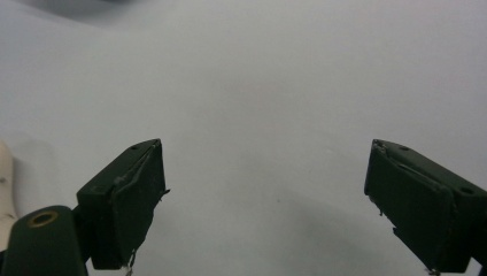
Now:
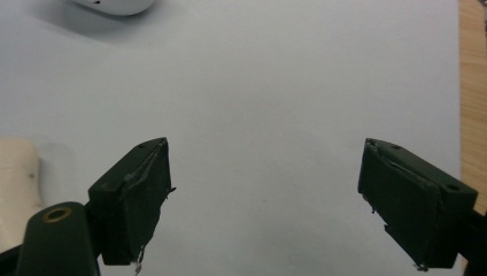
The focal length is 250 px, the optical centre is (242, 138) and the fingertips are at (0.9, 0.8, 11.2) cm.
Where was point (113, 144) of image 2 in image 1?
[99, 140]
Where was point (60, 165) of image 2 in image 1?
[39, 165]
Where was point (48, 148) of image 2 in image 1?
[26, 147]
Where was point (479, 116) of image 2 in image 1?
out of view
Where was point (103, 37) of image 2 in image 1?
[90, 18]
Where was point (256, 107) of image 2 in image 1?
[260, 95]
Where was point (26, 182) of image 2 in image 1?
out of view
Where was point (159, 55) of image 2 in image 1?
[151, 37]
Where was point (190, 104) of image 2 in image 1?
[186, 93]
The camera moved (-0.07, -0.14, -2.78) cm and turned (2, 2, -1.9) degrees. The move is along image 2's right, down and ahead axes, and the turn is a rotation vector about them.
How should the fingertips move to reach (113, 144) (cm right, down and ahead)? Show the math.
Match in image 1: (99, 140)
Lens distortion: small
With the camera's turn undone = (99, 140) rotated by (-2, -2, 1.9) degrees = (87, 144)
Parallax in x = 87 − 113 = -26 px
Pixels from centre = 87 − 242 = -155 px
Depth = (focal length × move right − pixels from centre × move ahead) ÷ parallax = (250 × (-0.07) − (-155) × (-2.78)) ÷ (-26) = (-17.5 − 430.9) ÷ (-26) = -448.4 ÷ (-26) = 17.2 cm
Right of the camera = (x − centre x) × depth ÷ focal length = (113 − 242) × 17.2 ÷ 250 = -8.9 cm
Down from the camera = (y − centre y) × depth ÷ focal length = (144 − 138) × 17.2 ÷ 250 = 0.4 cm
From the fingertips = (right, down, depth) − fingertips = (-8.9, 0.4, 17.2) − (0.9, 0.8, 11.2) = (-9.8, -0.4, 6.0) cm
Would closing now pinch that exact spot? no
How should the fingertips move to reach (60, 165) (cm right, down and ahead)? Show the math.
Match in image 1: (39, 165)
Lens distortion: small
With the camera's turn undone = (39, 165) rotated by (-2, -2, 1.9) degrees = (22, 168)
Parallax in x = 22 − 60 = -38 px
Pixels from centre = 22 − 242 = -220 px
Depth = (focal length × move right − pixels from centre × move ahead) ÷ parallax = (250 × (-0.07) − (-220) × (-2.78)) ÷ (-38) = (-17.5 − 611.6) ÷ (-38) = -629.1 ÷ (-38) = 16.6 cm
Right of the camera = (x − centre x) × depth ÷ focal length = (60 − 242) × 16.6 ÷ 250 = -12.1 cm
Down from the camera = (y − centre y) × depth ÷ focal length = (165 − 138) × 16.6 ÷ 250 = 1.8 cm
From the fingertips = (right, down, depth) − fingertips = (-12.1, 1.8, 16.6) − (0.9, 0.8, 11.2) = (-13.0, 1.0, 5.4) cm
Would closing now pinch that exact spot? no
